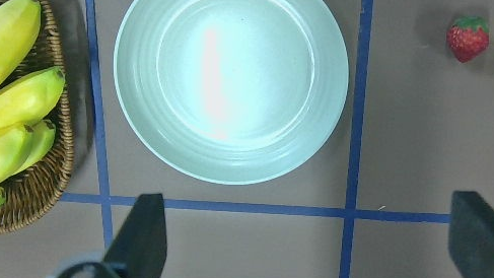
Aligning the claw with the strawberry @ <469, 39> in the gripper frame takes 0.137 m to the right and 0.032 m up.
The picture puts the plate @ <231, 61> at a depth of 0.411 m.
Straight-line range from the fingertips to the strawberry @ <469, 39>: 0.267 m.
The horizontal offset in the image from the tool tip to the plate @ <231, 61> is 0.053 m to the left.
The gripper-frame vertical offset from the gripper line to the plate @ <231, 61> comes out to 0.009 m up.
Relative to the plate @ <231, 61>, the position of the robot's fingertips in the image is lower.
